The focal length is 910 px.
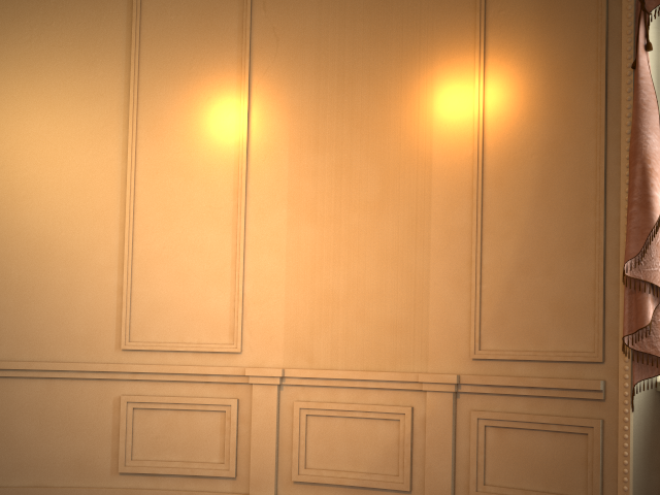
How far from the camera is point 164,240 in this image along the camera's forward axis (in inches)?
209

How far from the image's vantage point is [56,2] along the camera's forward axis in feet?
17.8

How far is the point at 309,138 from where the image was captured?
5.25 metres

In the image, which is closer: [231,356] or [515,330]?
[515,330]

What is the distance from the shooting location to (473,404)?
4.68 metres

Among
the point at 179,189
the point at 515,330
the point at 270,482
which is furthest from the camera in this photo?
the point at 179,189

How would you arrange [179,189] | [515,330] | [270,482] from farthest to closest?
[179,189]
[270,482]
[515,330]

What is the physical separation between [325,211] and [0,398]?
2.14 meters

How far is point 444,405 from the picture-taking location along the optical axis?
185 inches

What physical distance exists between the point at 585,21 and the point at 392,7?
111 cm

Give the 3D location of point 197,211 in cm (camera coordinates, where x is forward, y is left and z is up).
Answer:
(532, 77, 21)

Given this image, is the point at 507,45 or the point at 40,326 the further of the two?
the point at 40,326

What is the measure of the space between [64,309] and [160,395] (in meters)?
0.75

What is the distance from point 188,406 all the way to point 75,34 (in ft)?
7.49

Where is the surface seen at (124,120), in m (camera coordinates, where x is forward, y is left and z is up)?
(5.40, 1.21, 0.75)

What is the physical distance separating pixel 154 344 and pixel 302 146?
56.0 inches

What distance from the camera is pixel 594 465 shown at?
4.22 m

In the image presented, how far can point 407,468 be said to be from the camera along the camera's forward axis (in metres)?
4.78

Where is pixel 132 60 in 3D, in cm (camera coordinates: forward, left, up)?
(542, 116, 110)

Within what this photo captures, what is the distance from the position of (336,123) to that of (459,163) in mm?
770

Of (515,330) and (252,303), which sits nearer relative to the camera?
(515,330)

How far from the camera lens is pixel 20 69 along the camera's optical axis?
5.34 metres

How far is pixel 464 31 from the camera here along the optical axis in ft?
16.2
